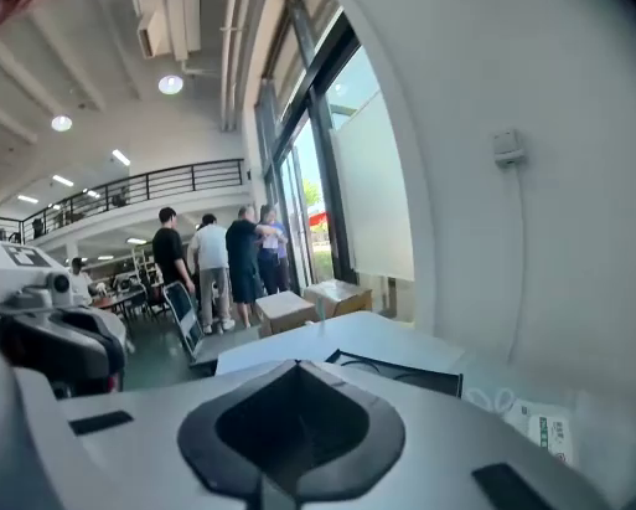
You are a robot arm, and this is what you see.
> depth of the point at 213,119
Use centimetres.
Roughly 398 centimetres.
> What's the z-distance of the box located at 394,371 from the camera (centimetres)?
It's 28 centimetres away.
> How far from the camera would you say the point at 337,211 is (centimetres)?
Approximately 162 centimetres.
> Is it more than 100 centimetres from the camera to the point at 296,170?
Yes
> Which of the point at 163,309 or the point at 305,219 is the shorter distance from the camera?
The point at 305,219 is closest.
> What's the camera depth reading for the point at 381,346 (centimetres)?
Roughly 49 centimetres.
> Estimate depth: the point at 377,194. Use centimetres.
The depth is 128 centimetres.
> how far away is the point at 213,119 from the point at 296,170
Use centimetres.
Close to 384 centimetres.
